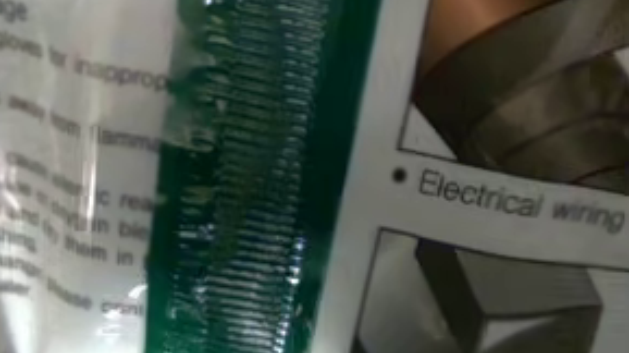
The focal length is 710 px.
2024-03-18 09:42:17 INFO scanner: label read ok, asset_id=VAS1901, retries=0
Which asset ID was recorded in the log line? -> VAS1901
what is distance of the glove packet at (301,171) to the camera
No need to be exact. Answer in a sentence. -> Its depth is about 8 cm.
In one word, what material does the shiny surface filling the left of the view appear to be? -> Plastic
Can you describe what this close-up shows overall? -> It is a blurry close-up of printed plastic packaging with a crimped, ridged seal running down a green band. To the left is clear, shiny plastic with lines of small dark text, and to the right is a pale panel with framed pictures and a printed caption.
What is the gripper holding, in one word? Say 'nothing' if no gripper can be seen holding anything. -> Nothing
